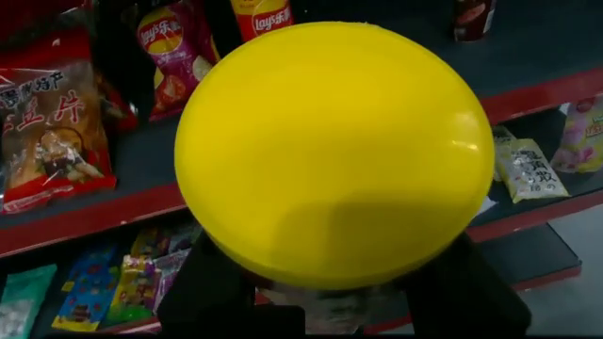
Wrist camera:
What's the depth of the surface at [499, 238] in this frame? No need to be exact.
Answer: That's 112 cm.
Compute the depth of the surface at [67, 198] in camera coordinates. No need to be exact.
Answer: Maybe 44 cm.
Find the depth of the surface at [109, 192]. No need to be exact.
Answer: About 43 cm.
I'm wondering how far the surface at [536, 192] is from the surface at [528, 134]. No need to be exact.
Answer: They're about 21 cm apart.
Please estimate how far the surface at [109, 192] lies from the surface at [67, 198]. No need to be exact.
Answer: Roughly 7 cm in a straight line.
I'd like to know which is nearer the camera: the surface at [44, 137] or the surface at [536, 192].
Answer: It's the surface at [44, 137].
